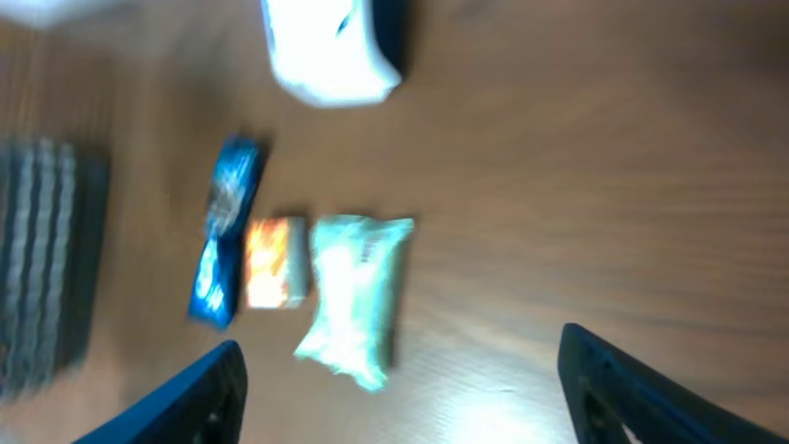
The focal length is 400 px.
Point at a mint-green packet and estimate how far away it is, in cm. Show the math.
Location: (358, 241)
Edges: (337, 373), (364, 218)
Size in pixels = √((364 - 337)² + (373 - 218)²) = 157 px
Actual size ≈ 12.3 cm
Distance from the camera = focal length × actual size / size in pixels = 400 × 12.3 / 157 = 31.3 cm
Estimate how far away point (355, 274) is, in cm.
29.9
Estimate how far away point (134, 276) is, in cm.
53.5
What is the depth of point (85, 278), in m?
0.574
